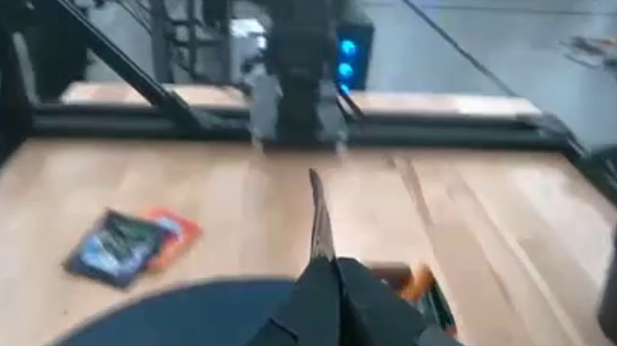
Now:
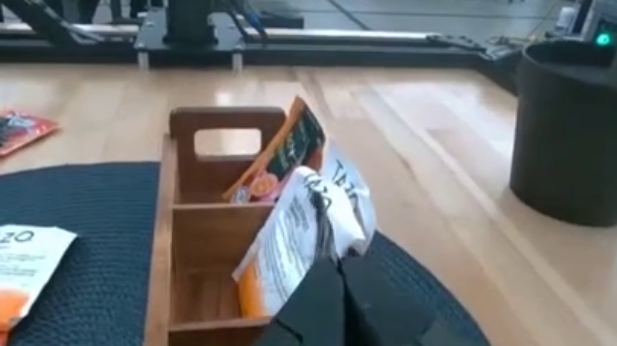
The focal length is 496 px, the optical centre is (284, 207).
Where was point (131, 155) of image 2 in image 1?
[262, 265]
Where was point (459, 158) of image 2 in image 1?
[549, 279]
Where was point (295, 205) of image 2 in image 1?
out of view
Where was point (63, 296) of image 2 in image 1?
out of view
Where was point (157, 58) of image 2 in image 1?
[270, 144]
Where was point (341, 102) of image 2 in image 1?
[438, 202]
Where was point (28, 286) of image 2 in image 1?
out of view
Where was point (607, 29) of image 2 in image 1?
out of view
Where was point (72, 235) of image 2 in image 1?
out of view
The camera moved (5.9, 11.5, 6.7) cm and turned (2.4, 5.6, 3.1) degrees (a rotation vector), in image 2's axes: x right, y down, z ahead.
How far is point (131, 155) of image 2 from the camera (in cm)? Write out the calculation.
Match in image 1: (262, 265)
Lens distortion: small
With the camera's turn undone = (262, 265) rotated by (-2.4, -5.6, -3.1) degrees = (217, 289)
Shift in y = 289 − 155 = 134 px
Pixels from centre = 289 − 207 = 82 px
Depth = (focal length × move down − pixels from centre × move ahead) / shift = (496 × 11.5 − 82 × 6.7) / 134 = (5704 − 549.4) / 134 = 5154.6 / 134 = 38.5 cm
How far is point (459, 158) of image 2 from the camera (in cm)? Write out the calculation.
Match in image 1: (549, 279)
Lens distortion: small
With the camera's turn undone = (549, 279) rotated by (-2.4, -5.6, -3.1) degrees = (495, 284)
Shift in y = 284 − 158 = 126 px
Pixels from centre = 284 − 207 = 77 px
Depth = (focal length × move down − pixels from centre × move ahead) / shift = (496 × 11.5 − 77 × 6.7) / 126 = (5704 − 515.9) / 126 = 5188.1 / 126 = 41.2 cm
